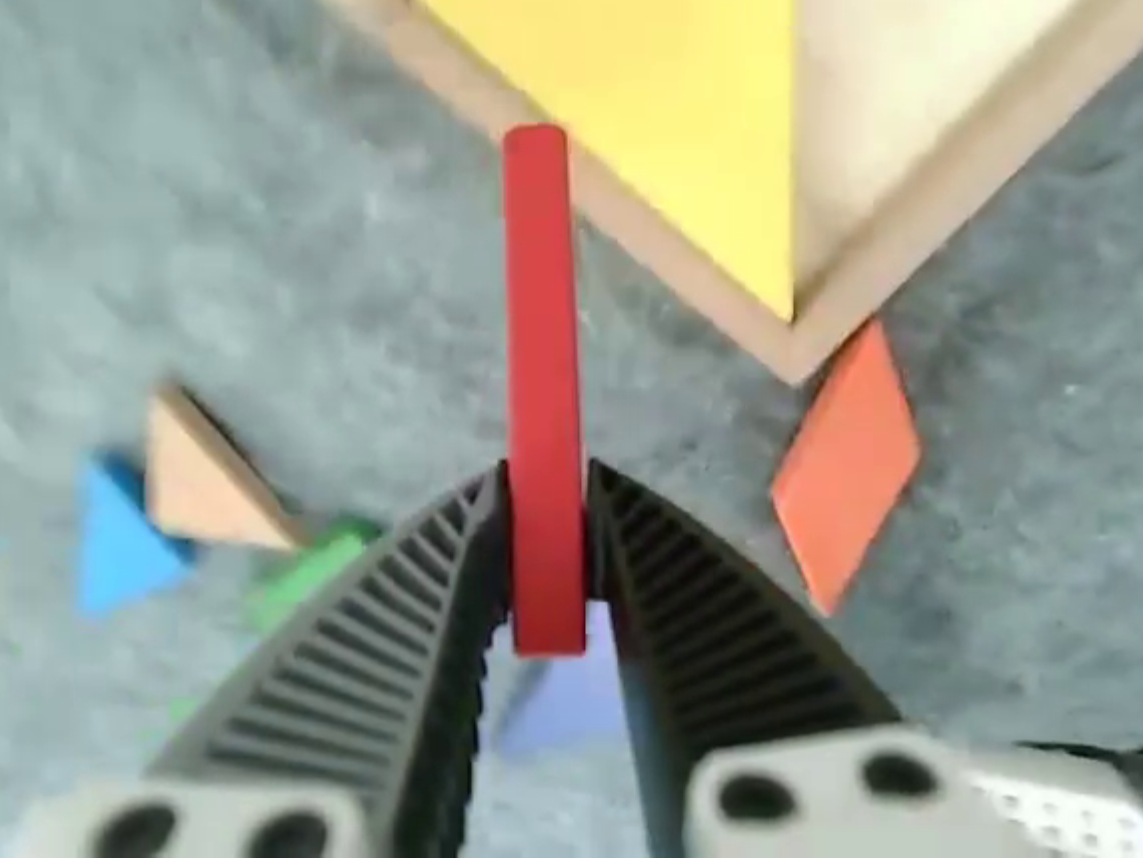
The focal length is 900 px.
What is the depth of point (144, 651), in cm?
23.4
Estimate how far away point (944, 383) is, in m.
0.205
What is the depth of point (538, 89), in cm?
17.3
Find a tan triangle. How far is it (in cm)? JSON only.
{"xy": [208, 479], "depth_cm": 20.5}
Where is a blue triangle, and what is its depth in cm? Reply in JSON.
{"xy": [118, 539], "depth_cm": 21.2}
